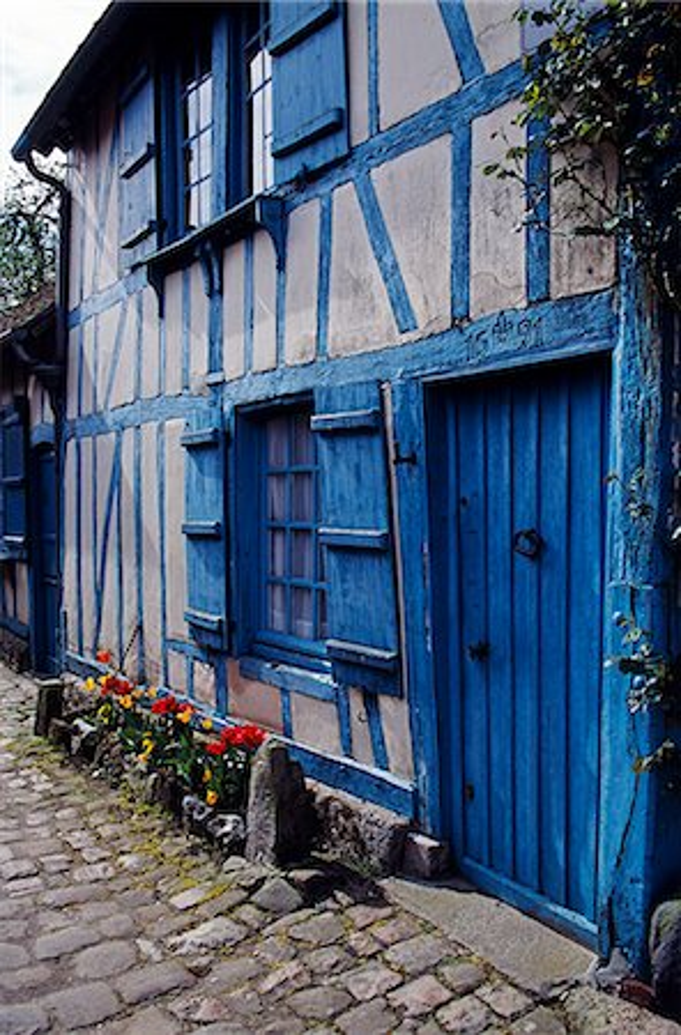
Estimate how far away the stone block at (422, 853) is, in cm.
382.1
